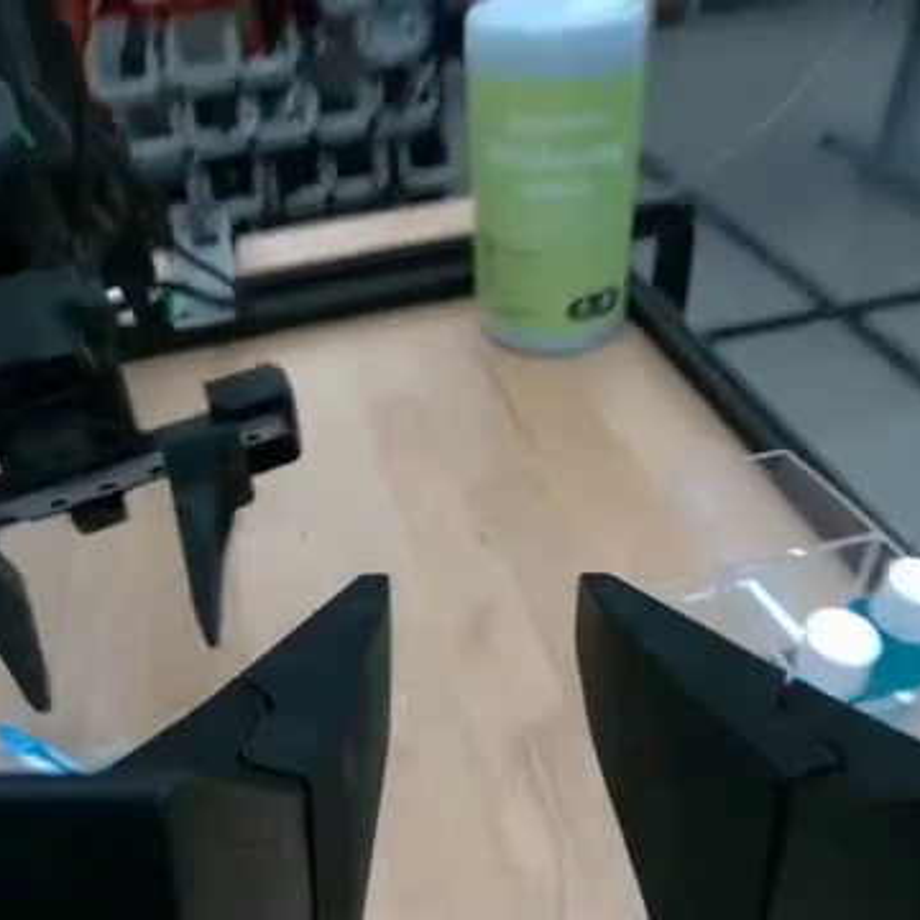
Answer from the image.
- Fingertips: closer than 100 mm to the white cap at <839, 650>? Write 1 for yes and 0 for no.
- 0
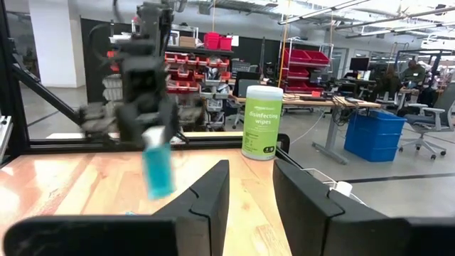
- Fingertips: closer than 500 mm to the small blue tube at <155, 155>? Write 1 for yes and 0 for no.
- 1
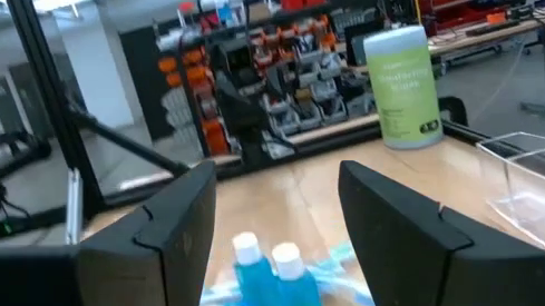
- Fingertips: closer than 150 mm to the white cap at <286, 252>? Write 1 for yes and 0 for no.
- 0
